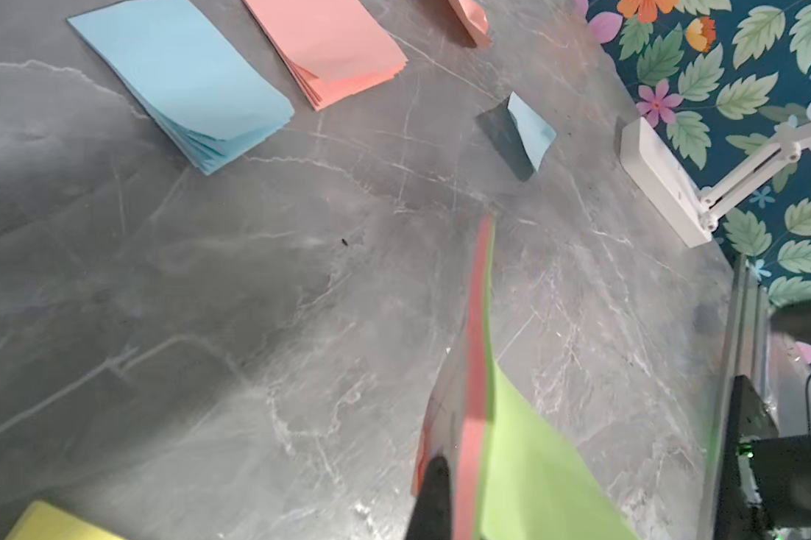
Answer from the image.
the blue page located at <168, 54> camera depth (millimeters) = 211
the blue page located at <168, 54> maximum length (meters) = 0.08
